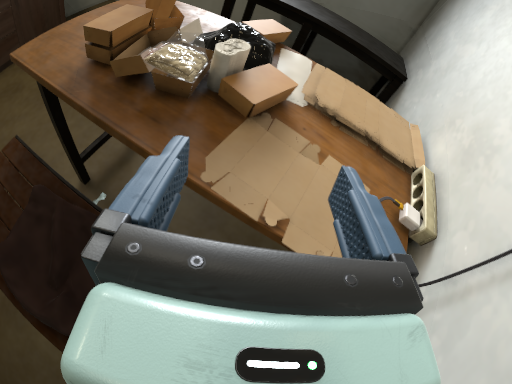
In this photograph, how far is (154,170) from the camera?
4.14 inches

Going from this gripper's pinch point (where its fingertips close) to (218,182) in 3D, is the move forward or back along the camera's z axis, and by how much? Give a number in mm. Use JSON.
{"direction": "forward", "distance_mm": 243}

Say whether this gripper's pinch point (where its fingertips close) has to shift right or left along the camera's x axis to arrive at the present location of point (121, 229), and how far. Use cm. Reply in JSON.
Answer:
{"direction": "left", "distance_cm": 4.4}

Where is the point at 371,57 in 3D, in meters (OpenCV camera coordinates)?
(0.642, -0.747, 1.118)

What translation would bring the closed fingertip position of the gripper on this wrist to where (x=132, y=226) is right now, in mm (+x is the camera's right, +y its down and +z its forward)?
(-41, 24, -88)

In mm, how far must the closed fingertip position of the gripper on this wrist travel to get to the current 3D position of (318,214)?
299

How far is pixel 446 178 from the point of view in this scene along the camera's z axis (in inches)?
19.32

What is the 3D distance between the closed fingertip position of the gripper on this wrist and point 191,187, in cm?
27.0

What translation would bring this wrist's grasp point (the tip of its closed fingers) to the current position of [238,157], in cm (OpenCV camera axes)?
(-3.6, -4.7, 28.1)

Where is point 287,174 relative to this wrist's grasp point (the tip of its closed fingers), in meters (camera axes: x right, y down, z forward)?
(0.053, -0.018, 0.296)

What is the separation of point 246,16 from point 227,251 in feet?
6.557

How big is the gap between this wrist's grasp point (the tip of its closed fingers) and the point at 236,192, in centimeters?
24.8

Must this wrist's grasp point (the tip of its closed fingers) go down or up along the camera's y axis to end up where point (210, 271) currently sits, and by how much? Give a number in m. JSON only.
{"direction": "down", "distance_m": 0.034}

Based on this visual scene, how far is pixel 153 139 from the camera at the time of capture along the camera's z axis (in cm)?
39.8

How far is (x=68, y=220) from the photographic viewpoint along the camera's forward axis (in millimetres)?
520

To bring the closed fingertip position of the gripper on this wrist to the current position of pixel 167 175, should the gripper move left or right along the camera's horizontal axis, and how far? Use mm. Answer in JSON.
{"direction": "left", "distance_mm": 45}

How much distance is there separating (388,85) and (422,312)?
126.4cm

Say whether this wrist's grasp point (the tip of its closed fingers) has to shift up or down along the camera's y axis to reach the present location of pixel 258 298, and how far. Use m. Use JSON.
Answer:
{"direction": "down", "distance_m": 0.040}

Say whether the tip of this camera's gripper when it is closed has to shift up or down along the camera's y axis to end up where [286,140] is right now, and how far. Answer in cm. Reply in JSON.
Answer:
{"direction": "up", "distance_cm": 9.1}

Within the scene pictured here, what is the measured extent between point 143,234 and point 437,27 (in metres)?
1.672
